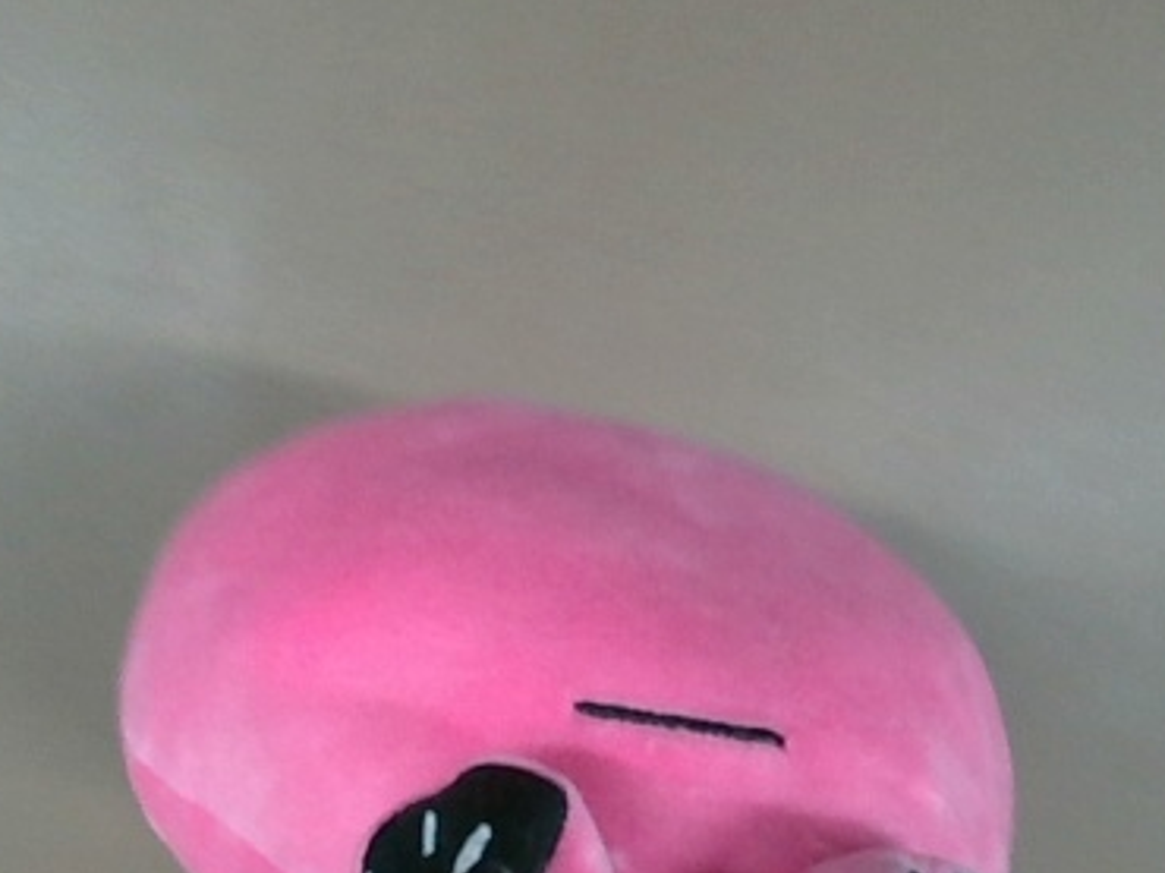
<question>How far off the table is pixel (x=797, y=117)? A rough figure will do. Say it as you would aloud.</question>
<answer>zero centimetres</answer>
